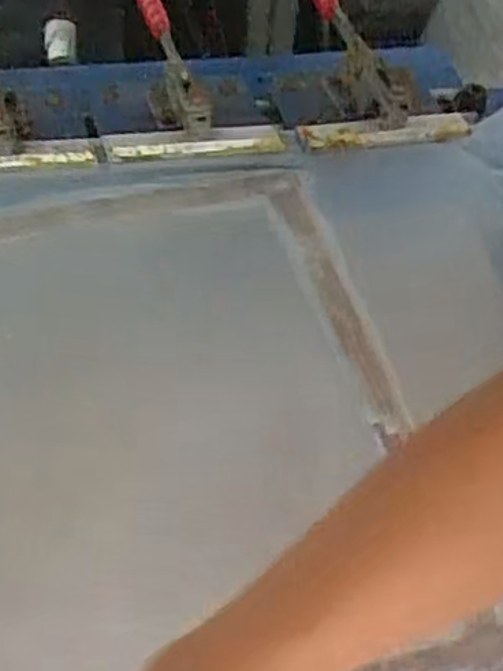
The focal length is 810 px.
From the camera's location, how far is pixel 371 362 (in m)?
0.56

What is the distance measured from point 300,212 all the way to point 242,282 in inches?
3.40

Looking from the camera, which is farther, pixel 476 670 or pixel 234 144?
pixel 234 144

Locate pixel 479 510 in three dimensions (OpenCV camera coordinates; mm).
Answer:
(85, 65, 309)

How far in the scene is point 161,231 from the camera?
0.62 m

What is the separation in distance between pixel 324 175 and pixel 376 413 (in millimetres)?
235

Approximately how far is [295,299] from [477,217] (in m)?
0.20

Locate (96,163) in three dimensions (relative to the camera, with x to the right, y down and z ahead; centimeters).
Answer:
(-12.6, -14.0, 65.3)

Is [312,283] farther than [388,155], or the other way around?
[388,155]

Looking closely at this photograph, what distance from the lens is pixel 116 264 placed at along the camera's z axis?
613 millimetres

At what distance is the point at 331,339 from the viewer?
574 millimetres

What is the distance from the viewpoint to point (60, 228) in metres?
0.61

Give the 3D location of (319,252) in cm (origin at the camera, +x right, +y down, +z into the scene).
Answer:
(5.2, -6.4, 62.3)

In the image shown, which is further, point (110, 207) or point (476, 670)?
point (110, 207)

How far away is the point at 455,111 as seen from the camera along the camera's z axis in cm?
74.8

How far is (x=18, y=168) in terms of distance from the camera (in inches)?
25.33

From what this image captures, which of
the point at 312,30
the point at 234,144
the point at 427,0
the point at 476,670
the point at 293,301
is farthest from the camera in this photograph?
the point at 427,0

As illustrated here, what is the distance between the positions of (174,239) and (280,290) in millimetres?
92

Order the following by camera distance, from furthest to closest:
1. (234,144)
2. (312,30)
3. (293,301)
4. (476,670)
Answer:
(312,30), (234,144), (293,301), (476,670)

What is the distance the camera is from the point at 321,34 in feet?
2.81

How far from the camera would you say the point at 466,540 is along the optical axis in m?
0.31

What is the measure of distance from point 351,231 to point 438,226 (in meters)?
0.08

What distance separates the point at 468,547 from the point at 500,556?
1.5 centimetres
